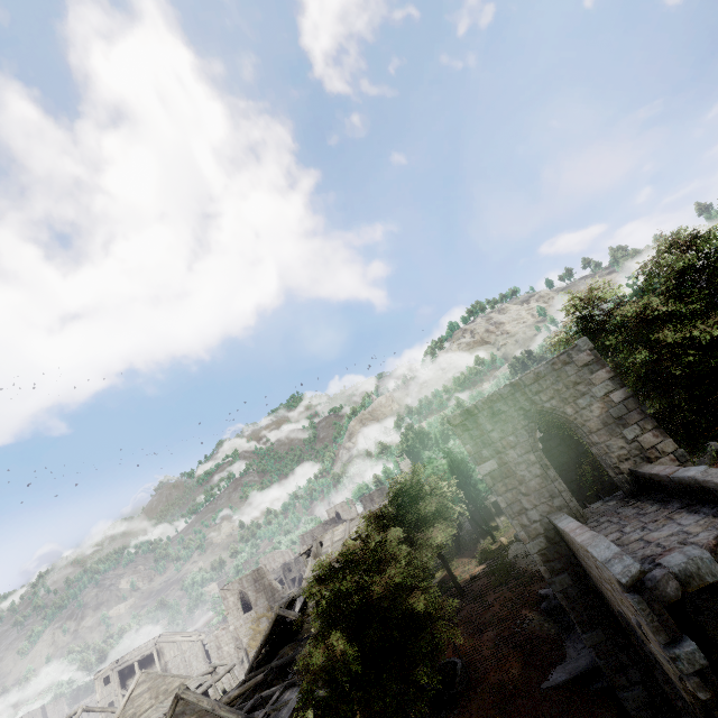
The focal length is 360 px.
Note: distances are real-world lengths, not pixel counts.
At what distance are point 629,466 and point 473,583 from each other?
16147 millimetres

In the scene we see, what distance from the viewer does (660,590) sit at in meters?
6.89

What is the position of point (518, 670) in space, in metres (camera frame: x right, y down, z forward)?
(6.36, 12.38, 14.27)

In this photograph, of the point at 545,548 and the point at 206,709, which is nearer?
the point at 545,548

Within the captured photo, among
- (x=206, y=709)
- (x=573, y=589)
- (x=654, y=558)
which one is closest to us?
(x=654, y=558)

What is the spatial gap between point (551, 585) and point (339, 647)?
23.7 ft

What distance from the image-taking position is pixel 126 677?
1896 inches

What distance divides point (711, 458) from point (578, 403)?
14.9 metres

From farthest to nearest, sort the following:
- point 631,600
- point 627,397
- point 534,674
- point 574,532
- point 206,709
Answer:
1. point 206,709
2. point 534,674
3. point 627,397
4. point 574,532
5. point 631,600

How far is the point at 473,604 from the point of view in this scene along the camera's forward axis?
2119 cm

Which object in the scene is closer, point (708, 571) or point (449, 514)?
point (708, 571)

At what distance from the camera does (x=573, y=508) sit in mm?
12344

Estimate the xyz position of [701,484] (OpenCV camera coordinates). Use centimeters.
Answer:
(820, 299, 859)

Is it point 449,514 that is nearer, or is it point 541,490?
point 541,490

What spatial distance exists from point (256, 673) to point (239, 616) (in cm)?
2467

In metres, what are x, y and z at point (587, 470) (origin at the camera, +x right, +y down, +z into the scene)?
(9.47, 4.63, 14.90)

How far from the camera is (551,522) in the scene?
39.2ft

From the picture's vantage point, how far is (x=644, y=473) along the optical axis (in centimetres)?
1127

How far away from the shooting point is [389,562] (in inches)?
567

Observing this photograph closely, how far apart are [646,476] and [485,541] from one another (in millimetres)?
27282

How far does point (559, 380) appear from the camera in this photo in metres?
13.5

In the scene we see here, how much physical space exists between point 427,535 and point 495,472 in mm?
4232

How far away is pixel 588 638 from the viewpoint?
37.4 ft
